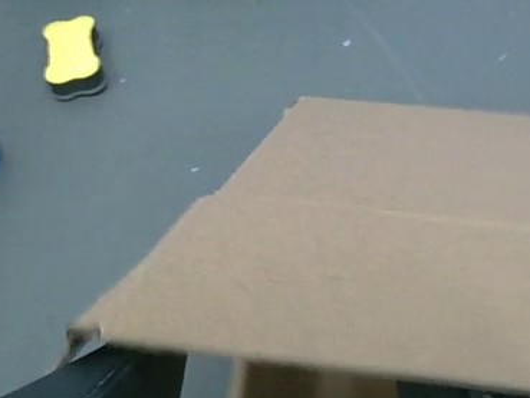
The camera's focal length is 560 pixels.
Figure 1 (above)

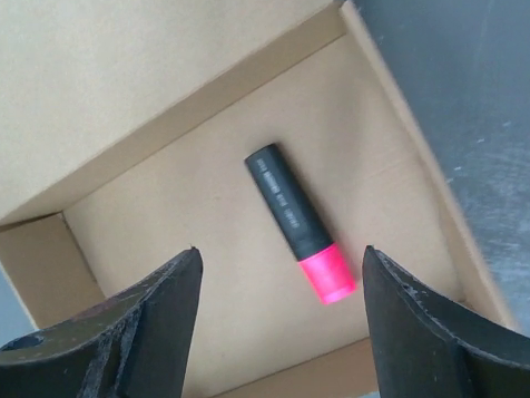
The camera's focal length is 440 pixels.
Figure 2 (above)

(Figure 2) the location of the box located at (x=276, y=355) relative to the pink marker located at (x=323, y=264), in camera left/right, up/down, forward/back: 1.2 inches left, 2.8 inches down and 1.5 inches forward
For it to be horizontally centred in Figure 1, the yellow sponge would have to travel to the right.
